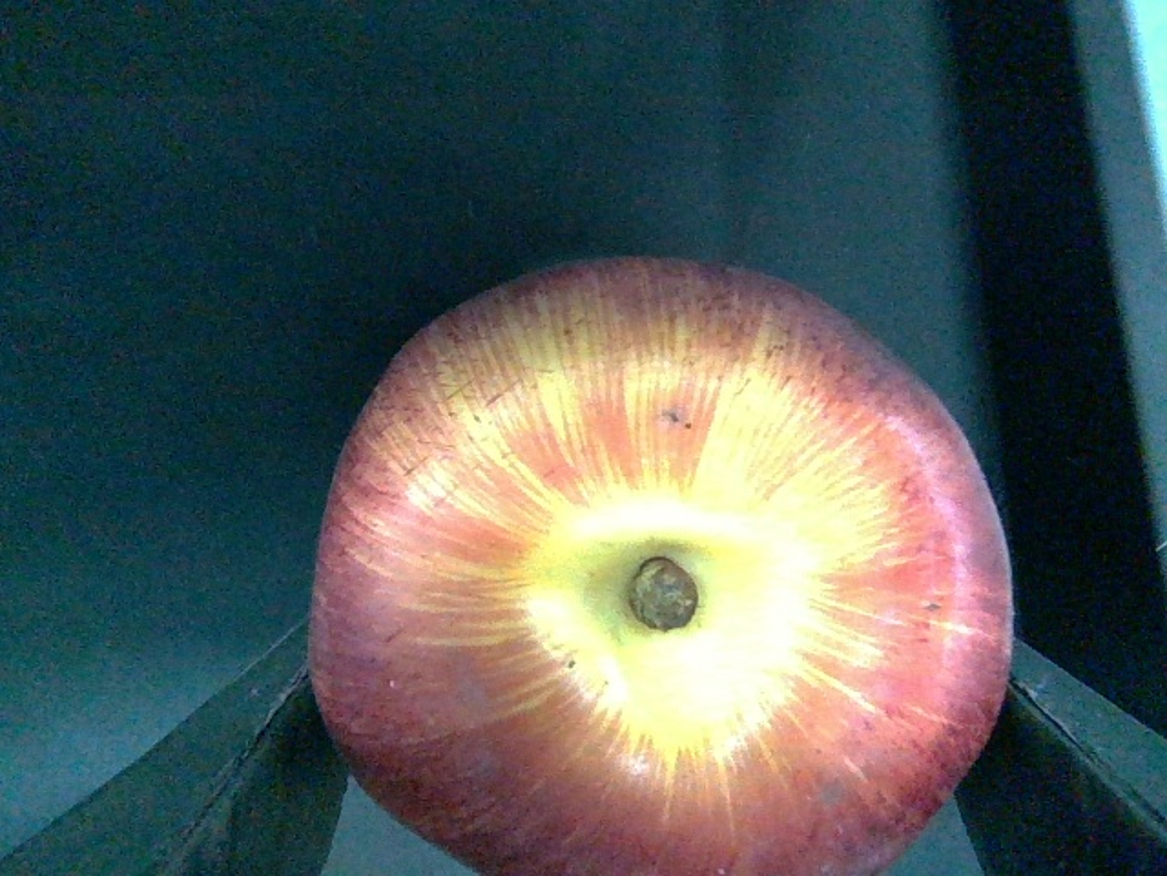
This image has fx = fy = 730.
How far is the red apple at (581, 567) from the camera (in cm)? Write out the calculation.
Physical size ≈ 6.7 cm
Edge pixels: (318, 567), (1007, 567)
Size in the image = 1007 - 318 = 689 px
Distance from the camera = focal length * physical size / size in the image = 730 * 6.7 / 689 = 7.1 cm
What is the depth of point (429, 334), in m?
0.074
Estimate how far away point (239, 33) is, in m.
0.315
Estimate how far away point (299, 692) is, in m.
0.074
